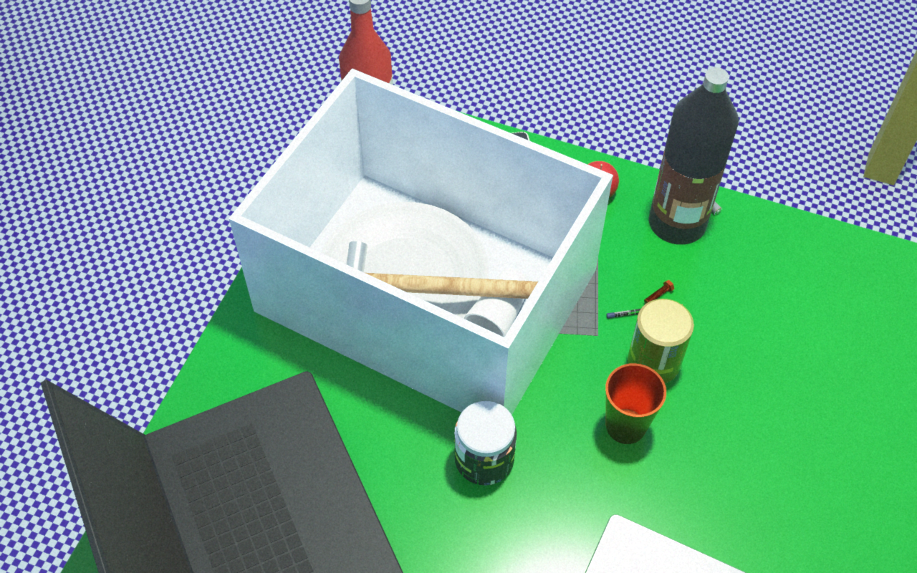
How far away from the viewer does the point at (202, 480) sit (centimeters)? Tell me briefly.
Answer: Depth: 148 cm.
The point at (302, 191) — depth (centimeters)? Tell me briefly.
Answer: Roughly 160 cm from the viewpoint.
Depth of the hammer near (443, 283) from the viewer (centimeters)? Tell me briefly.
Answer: Somewhere near 157 cm.
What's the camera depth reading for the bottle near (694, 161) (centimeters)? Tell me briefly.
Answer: Estimated at 155 cm.
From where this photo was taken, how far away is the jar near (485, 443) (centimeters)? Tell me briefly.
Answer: Roughly 142 cm.
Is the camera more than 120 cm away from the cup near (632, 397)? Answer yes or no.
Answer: Yes.
